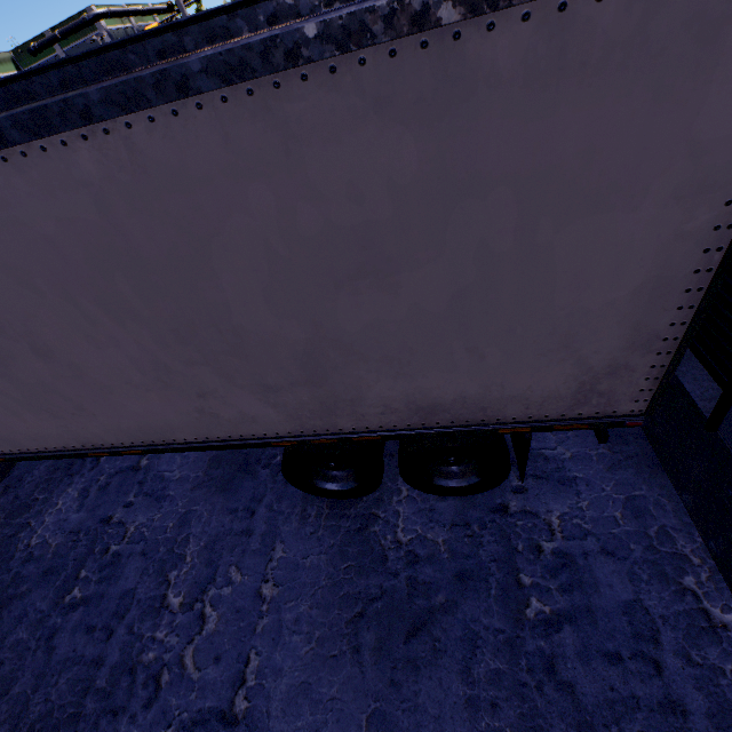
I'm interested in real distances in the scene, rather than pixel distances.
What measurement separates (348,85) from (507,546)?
381 cm

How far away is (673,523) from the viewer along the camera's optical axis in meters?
3.34

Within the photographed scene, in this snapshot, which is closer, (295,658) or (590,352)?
(590,352)

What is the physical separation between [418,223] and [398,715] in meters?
3.62

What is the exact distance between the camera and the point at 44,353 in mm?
2803

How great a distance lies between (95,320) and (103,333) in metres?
0.11

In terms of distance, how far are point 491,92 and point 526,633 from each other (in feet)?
12.4

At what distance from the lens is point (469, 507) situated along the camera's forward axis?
387cm

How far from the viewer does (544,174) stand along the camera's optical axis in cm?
166

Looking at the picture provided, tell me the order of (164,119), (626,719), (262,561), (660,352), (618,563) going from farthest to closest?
(262,561), (618,563), (626,719), (660,352), (164,119)

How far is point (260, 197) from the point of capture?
6.02ft

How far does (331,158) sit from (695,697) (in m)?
4.22

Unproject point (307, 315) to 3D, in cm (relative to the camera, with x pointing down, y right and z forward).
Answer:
(-33, -38, 234)

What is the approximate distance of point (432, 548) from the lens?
12.1 ft

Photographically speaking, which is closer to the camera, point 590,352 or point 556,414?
point 590,352

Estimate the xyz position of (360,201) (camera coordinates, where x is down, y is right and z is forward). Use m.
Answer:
(-0.81, -0.03, 1.81)

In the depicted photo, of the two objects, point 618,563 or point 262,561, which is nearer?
point 618,563

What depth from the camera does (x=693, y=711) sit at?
2537 millimetres

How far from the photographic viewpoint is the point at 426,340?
2.42 meters

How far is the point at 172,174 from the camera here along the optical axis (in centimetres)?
179

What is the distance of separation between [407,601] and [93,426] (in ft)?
11.2

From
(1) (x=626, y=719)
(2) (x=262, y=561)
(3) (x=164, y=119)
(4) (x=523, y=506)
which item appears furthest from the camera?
(2) (x=262, y=561)

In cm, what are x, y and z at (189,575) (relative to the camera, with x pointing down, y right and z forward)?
(234, -197, 407)
